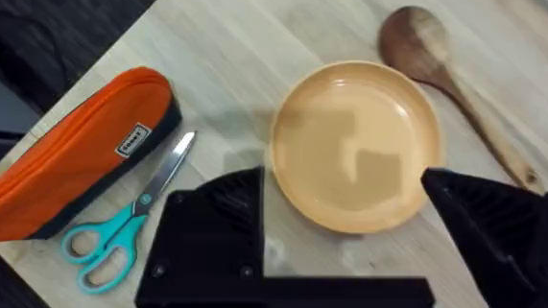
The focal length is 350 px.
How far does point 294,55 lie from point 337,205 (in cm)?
17.8

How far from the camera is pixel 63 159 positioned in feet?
0.985

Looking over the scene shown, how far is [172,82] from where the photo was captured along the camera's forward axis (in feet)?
1.320

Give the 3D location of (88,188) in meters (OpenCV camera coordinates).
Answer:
(-0.190, 0.035, 0.353)

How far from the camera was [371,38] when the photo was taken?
0.403 m

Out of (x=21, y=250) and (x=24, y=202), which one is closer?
(x=24, y=202)

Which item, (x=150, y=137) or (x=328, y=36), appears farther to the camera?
(x=328, y=36)

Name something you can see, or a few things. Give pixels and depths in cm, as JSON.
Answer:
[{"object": "orange pouch", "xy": [71, 156], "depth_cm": 30.3}, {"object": "plate", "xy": [356, 146], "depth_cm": 39.1}]

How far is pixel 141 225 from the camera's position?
385 mm

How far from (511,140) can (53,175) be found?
46.5cm

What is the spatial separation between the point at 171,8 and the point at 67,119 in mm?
188

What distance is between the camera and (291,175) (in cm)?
38.9

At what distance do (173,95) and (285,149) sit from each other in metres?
0.134

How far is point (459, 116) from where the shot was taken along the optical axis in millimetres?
393

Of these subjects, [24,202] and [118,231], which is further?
[118,231]

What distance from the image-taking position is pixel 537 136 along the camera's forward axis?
1.277ft

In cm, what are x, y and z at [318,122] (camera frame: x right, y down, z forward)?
(5.0, -3.6, 39.5)

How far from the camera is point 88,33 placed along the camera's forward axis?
47.62 inches
